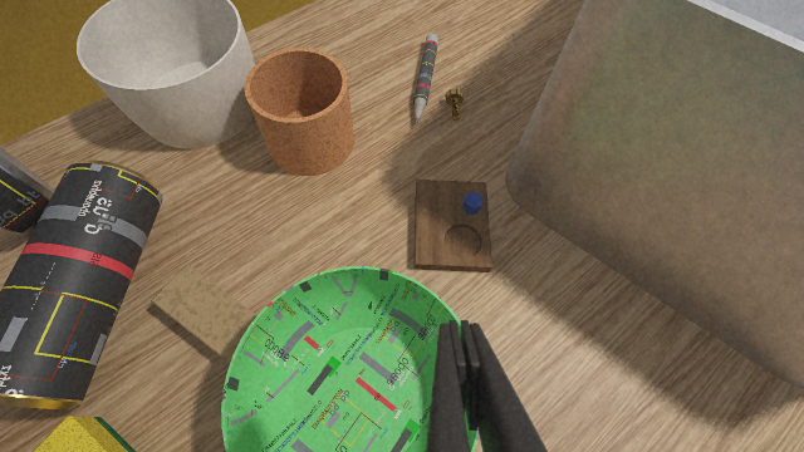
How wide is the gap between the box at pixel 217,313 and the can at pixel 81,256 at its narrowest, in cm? 1.6
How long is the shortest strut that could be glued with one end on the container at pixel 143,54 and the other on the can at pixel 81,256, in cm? 4.2
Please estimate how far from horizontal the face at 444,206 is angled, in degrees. 0
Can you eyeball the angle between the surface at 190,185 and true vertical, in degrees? 90
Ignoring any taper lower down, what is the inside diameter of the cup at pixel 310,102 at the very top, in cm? 5.9
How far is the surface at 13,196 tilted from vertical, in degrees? 7
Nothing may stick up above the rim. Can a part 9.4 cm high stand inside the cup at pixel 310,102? nope
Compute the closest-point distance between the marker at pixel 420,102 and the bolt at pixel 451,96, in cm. 1.3
